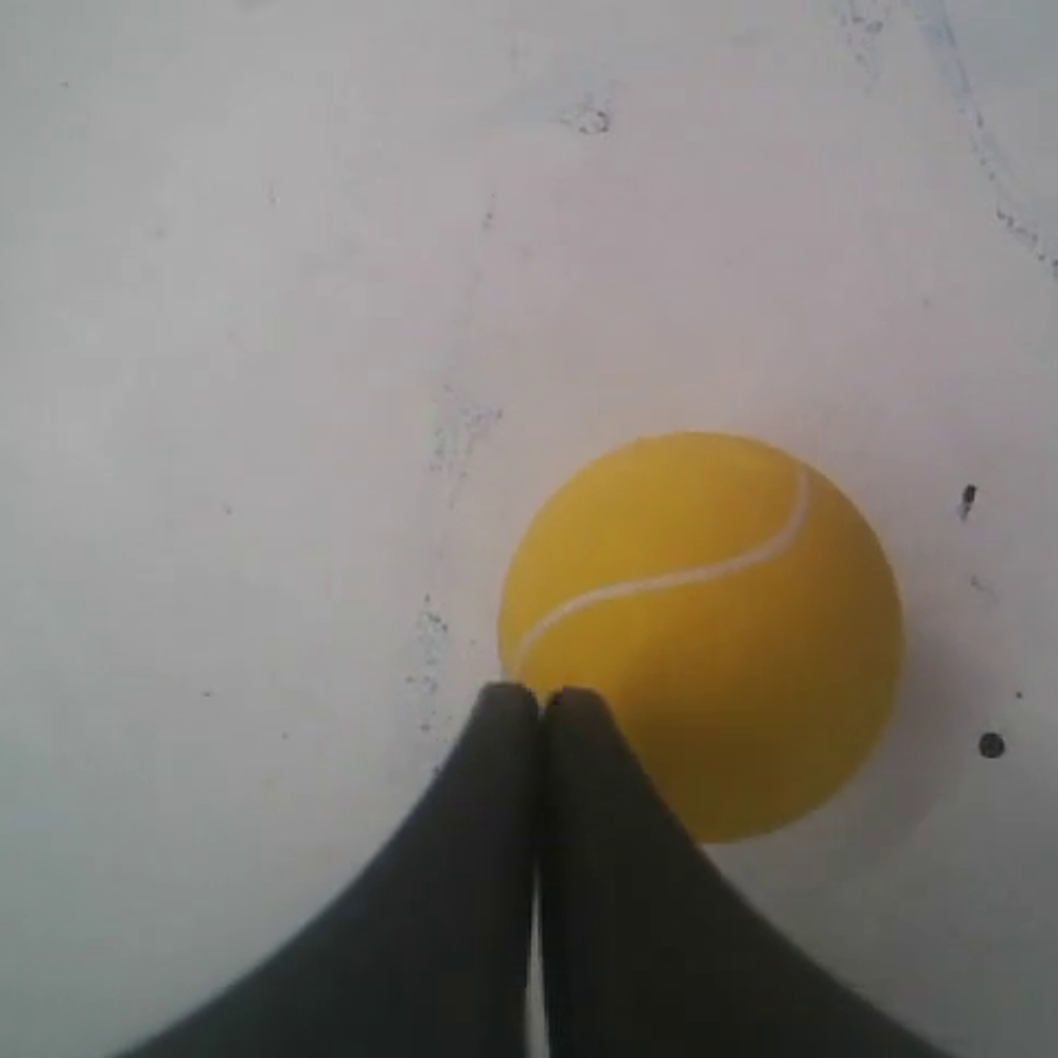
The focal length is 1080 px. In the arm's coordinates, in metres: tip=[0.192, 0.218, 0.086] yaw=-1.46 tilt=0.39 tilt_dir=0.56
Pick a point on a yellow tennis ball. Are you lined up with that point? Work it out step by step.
Yellow tennis ball: pixel (699, 583)
Where the gripper would land: (607, 655)
Error right in the picture ≈ 0.017 m
Error up in the picture ≈ 0.019 m
Picture right, in the arm's axes = (cos(yaw), sin(yaw)) = (cos(-1.46), sin(-1.46)) = (0.111, -0.994)
Picture up, in the arm's axes = (-sin(yaw), cos(yaw)) = (0.994, 0.111)
Move = error right × picture right + error up × picture up = 0.017 × (0.111, -0.994) + 0.019 × (0.994, 0.111) = (0.021, -0.015) m
New position = tip + move = (0.192, 0.218) + (0.021, -0.015) = (0.213, 0.203) m
Length of the move = √(0.021² + (-0.015)²) = 0.026 m
Lined up (within 0.02 m)? 0.026 ≥ 0.02, so no
